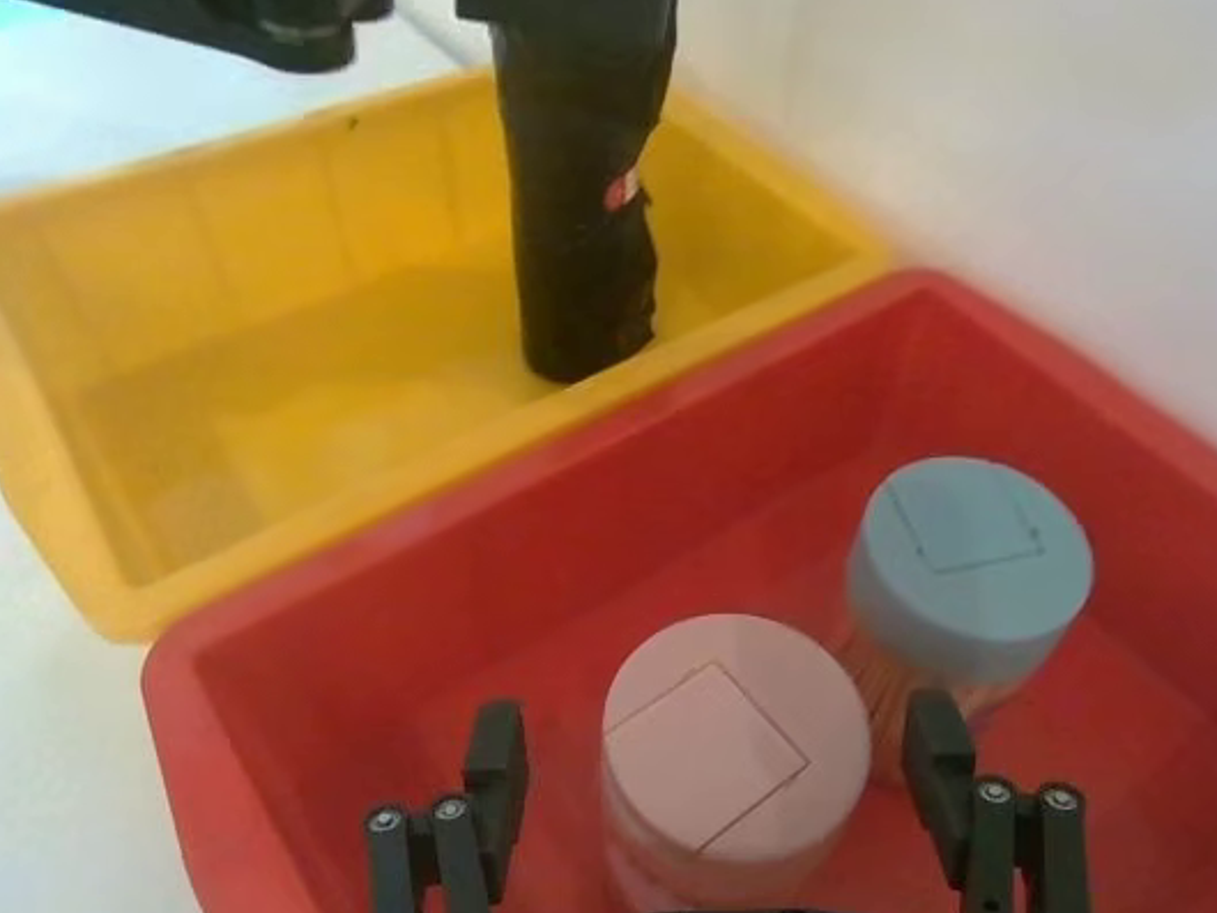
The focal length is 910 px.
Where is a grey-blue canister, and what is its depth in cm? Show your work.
Location: (967, 557)
Edge pixels: (859, 529), (1019, 688)
Apparent span = sqrt((1019 - 859)^2 + (688 - 529)^2) = 226 px
True span ≈ 5.0 cm
Distance from the camera = focal length * true span / apparent span = 910 * 5.0 / 226 = 20.1 cm
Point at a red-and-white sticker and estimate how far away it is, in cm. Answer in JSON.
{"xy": [620, 194], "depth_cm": 28.6}
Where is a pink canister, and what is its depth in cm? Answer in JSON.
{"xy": [737, 741], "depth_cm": 16.5}
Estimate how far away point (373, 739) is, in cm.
24.2
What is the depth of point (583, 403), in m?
0.235
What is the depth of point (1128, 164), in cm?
23.8
